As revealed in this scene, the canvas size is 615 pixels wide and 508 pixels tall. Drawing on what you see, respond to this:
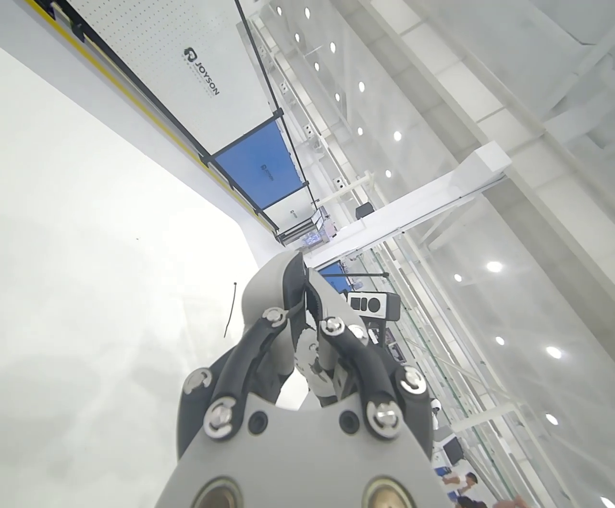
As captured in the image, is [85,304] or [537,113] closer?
[85,304]

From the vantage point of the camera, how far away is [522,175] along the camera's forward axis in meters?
2.239

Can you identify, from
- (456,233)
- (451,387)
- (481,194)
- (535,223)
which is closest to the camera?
(535,223)

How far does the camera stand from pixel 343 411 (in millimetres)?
65

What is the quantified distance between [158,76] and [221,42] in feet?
1.657

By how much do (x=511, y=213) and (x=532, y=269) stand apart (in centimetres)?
76.2

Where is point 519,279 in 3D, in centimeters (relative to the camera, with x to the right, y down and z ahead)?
(298.0, 16.3, 291.7)

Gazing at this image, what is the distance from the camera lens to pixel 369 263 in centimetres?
499.8

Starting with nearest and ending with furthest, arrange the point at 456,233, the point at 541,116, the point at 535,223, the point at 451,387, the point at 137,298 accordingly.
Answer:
1. the point at 137,298
2. the point at 541,116
3. the point at 535,223
4. the point at 456,233
5. the point at 451,387

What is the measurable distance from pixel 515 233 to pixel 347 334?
384.6 cm

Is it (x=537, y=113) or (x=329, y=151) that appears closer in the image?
(x=537, y=113)

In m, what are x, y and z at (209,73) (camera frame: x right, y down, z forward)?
(-0.697, -1.459, 1.616)

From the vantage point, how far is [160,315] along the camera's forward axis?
0.936ft

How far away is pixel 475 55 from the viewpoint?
2.318 m

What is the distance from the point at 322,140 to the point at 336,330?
214.14 inches

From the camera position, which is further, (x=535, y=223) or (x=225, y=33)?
(x=535, y=223)

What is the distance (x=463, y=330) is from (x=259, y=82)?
5084 mm

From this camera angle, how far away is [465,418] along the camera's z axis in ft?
13.522

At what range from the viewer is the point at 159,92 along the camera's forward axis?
5.254 ft

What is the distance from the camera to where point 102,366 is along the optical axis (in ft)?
0.644

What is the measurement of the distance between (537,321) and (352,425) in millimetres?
4325

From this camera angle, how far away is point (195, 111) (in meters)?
1.814

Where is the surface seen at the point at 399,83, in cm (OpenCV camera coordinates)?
(150.3, -280.3, 328.0)
